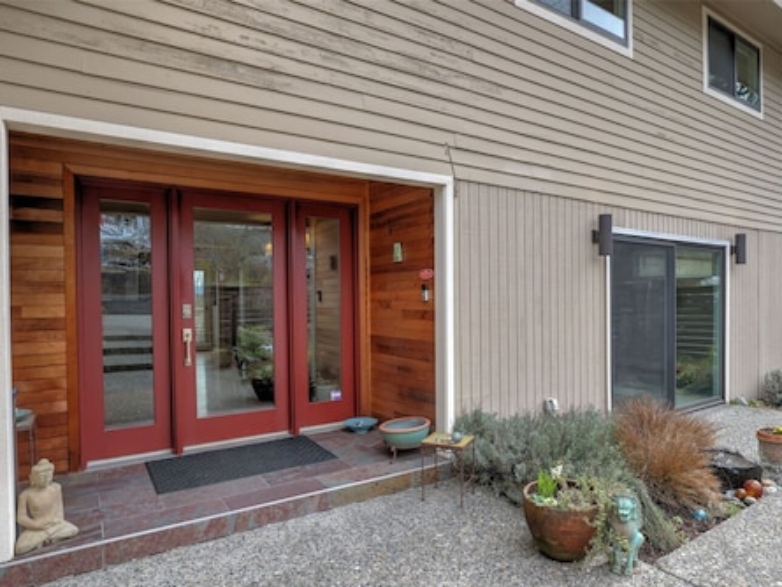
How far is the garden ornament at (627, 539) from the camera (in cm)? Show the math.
Edge pixels: (626, 495), (629, 574)
True size ≈ 38.7 cm
Size in pixels = √((629 − 626)² + (574 − 495)²) = 79 px
Focal length ≈ 510 px
Depth = focal length × true size ÷ size in pixels = 510 × 38.7 ÷ 79 = 249.8 cm
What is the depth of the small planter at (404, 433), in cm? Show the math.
Edge pixels: (380, 436), (430, 430)
True size ≈ 36.2 cm
Size in pixels = √((430 − 380)² + (436 − 430)²) = 50 px
Depth = focal length × true size ÷ size in pixels = 510 × 36.2 ÷ 50 = 369.2 cm
